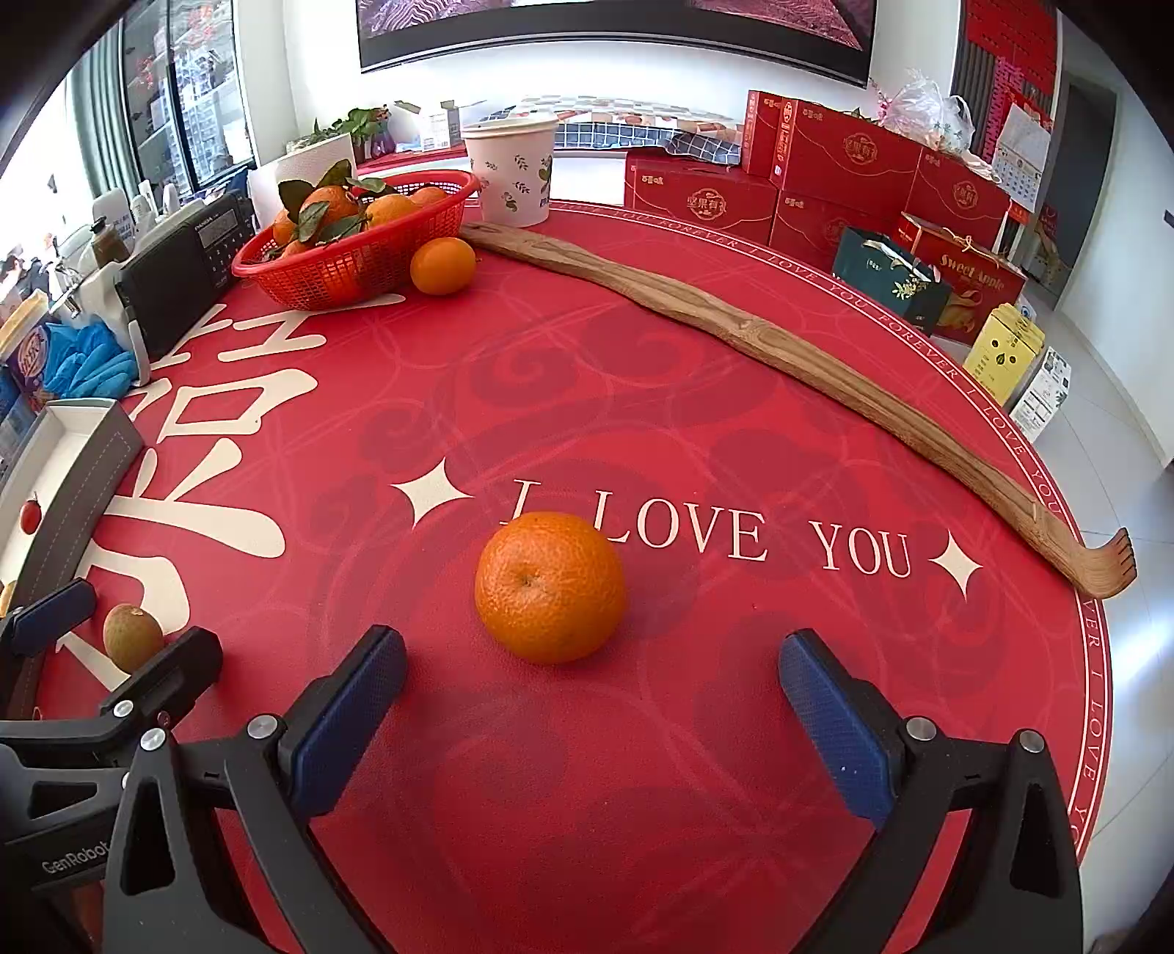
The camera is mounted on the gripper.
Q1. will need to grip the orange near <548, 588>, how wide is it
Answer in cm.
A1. About 3.3 cm.

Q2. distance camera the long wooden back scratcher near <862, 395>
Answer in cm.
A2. Around 16.3 cm.

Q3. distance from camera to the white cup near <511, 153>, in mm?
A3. I'd estimate 232 mm.

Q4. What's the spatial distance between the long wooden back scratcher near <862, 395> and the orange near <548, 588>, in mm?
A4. Just about 156 mm.

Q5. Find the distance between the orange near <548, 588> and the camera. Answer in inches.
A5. 3.6 in from the camera.

